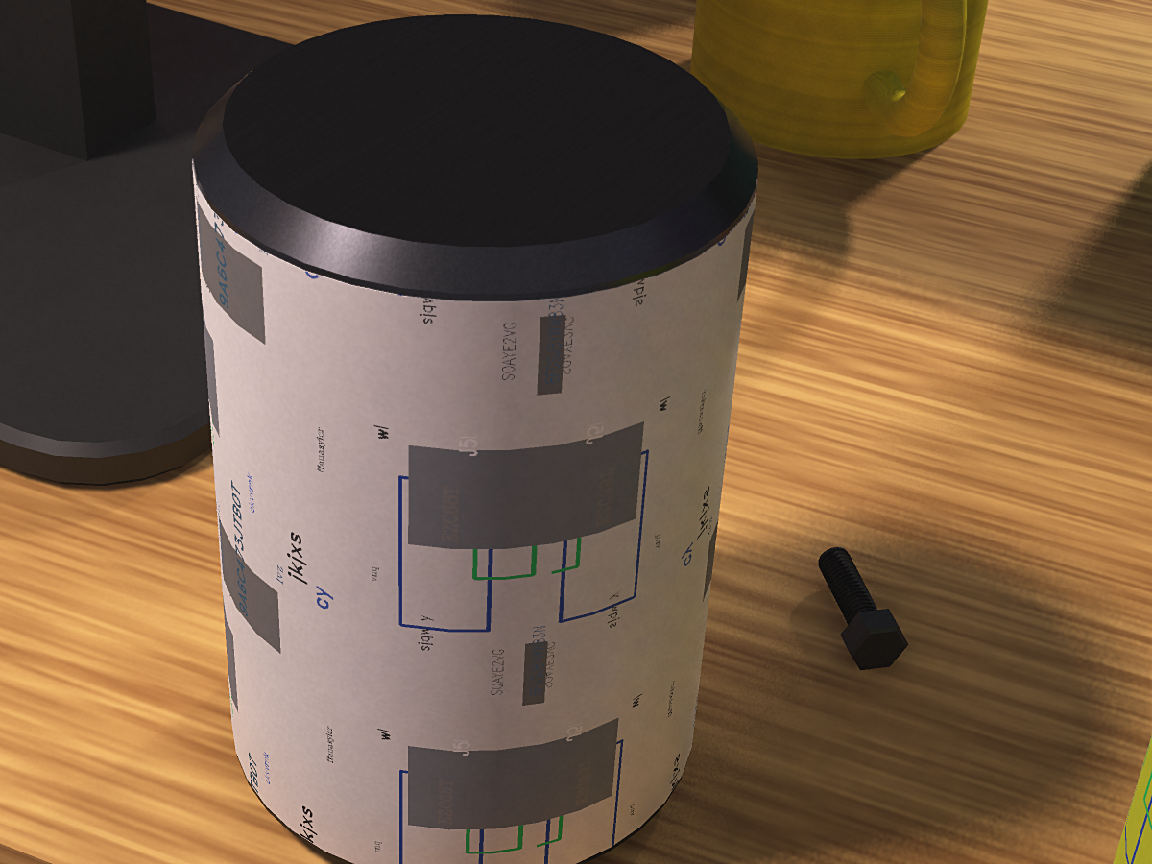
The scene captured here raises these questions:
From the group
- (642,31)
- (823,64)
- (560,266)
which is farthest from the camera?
(642,31)

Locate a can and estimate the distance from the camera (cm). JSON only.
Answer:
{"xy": [468, 428], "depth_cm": 24.2}

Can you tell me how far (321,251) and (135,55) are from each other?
24.0 centimetres

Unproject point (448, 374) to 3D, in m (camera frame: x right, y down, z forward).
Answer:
(-0.015, -0.007, 0.238)

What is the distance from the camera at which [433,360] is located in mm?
237

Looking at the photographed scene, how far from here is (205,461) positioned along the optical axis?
0.378 m

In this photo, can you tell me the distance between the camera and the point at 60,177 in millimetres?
444

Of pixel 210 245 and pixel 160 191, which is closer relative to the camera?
pixel 210 245

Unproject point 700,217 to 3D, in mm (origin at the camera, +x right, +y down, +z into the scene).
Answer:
(15, -26, 244)

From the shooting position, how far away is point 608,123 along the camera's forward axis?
25.9cm

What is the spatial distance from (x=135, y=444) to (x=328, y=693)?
0.109 m

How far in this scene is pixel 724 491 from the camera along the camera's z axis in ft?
1.242

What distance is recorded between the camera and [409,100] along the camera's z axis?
262 millimetres

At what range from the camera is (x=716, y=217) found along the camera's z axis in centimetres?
24.6

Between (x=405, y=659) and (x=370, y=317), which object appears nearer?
(x=370, y=317)

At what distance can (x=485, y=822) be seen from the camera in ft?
0.927

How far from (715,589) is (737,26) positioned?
7.22 inches

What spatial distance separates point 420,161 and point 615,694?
0.264 ft
